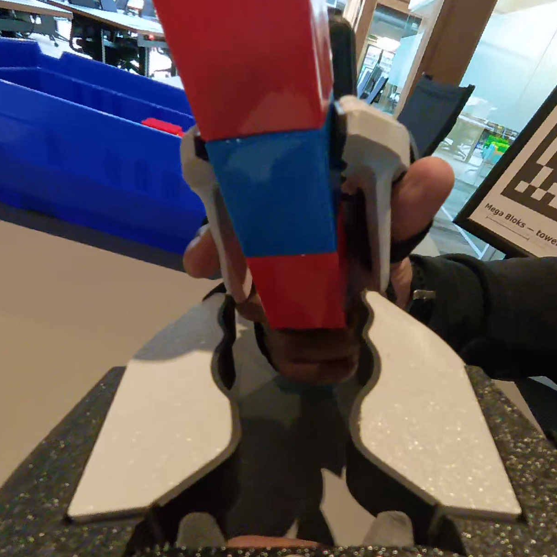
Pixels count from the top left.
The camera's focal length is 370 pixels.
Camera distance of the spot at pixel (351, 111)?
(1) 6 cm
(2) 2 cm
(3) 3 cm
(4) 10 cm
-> 4
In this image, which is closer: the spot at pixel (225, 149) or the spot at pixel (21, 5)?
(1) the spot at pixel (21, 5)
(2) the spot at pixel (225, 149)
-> 2
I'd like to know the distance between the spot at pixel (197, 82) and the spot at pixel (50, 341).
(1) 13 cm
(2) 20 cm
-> 2
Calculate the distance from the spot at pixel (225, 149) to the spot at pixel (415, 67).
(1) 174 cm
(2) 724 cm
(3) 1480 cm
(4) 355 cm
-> 1
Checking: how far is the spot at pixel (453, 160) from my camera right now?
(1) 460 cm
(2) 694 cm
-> 1
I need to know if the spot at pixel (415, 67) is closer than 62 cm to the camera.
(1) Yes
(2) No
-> 2
